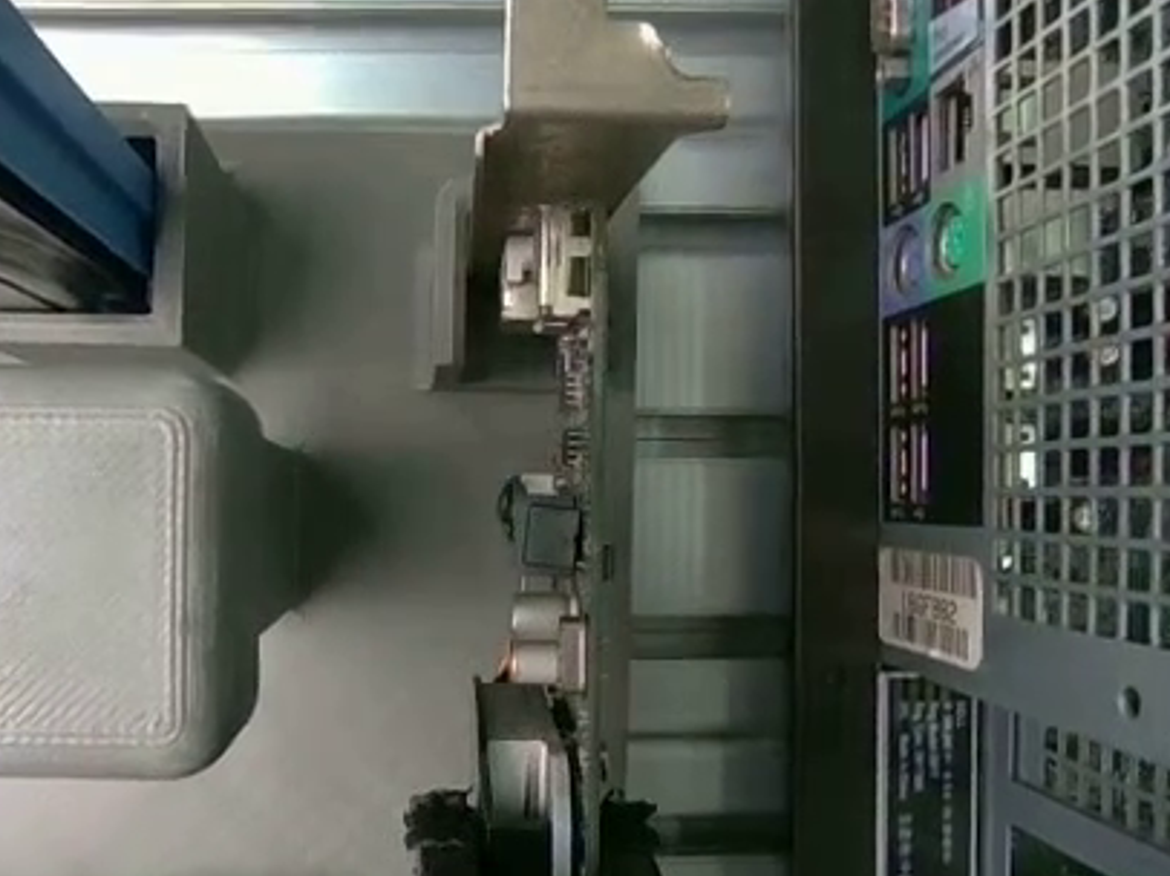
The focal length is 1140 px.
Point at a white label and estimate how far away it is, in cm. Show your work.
Position in the image: (929, 586)
Edge pixels: (930, 551), (930, 658)
Size in the image = 658 - 551 = 107 px
Actual size ~ 1.8 cm
Depth = focal length * actual size / size in the image = 1140 * 1.8 / 107 = 19.2 cm
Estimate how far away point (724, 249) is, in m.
0.223
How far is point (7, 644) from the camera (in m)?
0.077
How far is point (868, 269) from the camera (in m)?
0.206
